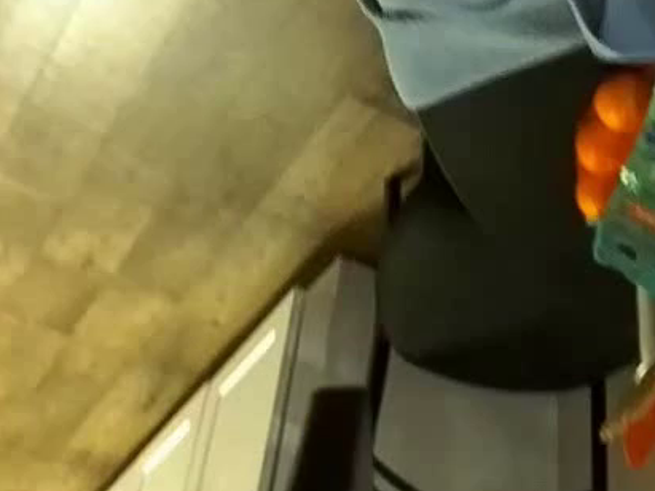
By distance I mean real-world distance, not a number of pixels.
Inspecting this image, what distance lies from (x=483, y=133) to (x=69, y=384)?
2.59 metres

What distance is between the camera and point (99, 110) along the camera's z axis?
243.9cm

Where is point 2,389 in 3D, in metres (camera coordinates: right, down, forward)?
(-0.934, 0.425, 3.530)

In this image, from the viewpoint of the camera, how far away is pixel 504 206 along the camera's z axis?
45.37 inches

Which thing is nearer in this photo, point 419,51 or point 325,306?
point 419,51

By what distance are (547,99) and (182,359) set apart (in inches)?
91.19

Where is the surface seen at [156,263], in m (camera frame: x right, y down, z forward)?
(-0.396, 0.047, 2.846)

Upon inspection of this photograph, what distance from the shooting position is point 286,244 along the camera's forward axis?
2711 mm

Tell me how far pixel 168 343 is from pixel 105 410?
51.7 cm

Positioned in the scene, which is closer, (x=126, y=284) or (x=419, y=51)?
(x=419, y=51)

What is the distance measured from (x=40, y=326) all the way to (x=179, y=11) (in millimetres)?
1264

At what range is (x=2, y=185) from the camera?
2686 millimetres

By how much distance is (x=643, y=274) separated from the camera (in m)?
1.05

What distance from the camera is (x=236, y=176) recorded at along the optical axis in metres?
2.53

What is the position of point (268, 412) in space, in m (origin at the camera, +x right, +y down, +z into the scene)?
(-0.127, 0.370, 2.602)

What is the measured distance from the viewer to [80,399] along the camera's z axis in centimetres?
352.0

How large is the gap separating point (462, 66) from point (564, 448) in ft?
5.30

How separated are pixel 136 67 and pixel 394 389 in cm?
81.4

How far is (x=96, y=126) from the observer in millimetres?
2477

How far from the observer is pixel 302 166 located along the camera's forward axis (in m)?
2.48
